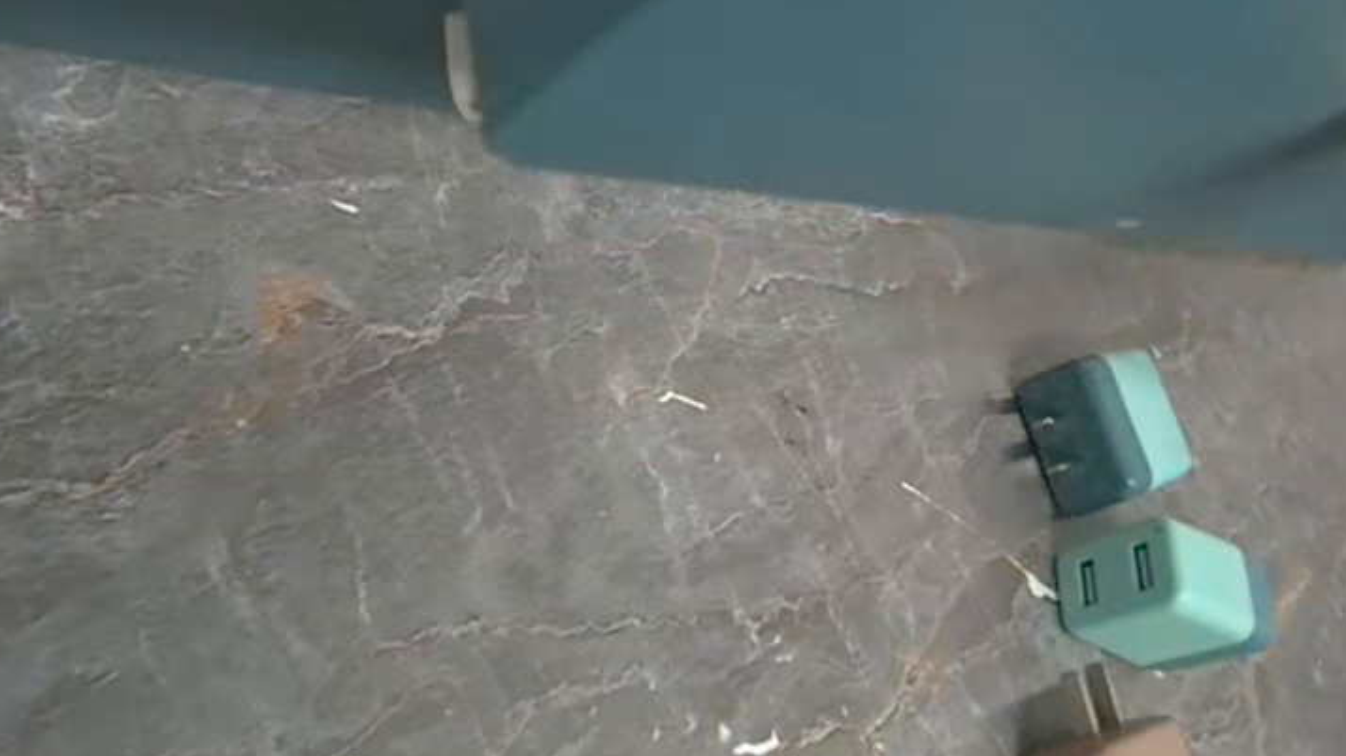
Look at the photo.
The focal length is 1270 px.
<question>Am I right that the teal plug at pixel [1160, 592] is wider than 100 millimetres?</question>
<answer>No.</answer>
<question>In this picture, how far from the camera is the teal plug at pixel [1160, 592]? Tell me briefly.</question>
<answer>Depth: 342 millimetres.</answer>
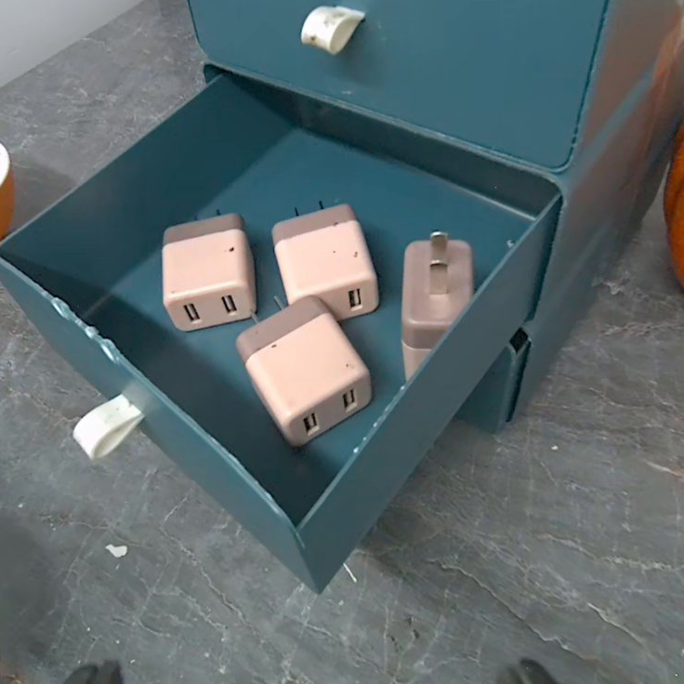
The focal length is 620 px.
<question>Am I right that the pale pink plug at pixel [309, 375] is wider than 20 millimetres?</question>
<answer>Yes.</answer>
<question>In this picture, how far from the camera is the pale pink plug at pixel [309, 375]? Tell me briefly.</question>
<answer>Depth: 243 millimetres.</answer>
